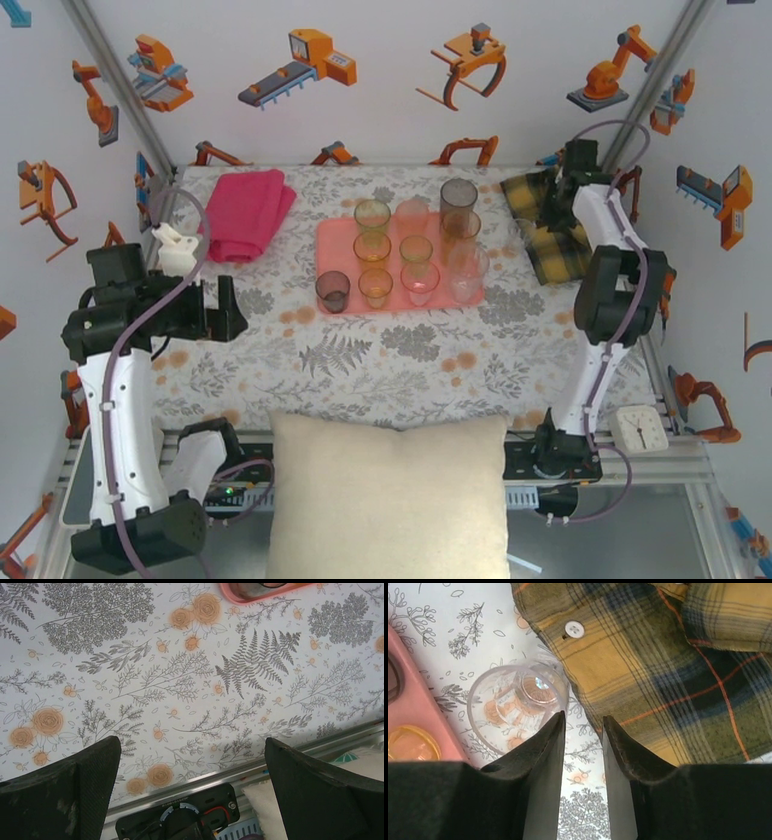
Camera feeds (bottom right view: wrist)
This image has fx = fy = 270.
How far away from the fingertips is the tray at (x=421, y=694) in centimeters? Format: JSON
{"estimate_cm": 17.8}
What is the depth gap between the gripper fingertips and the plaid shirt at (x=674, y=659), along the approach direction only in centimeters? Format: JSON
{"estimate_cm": 4.2}
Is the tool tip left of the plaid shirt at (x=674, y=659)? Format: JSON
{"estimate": true}
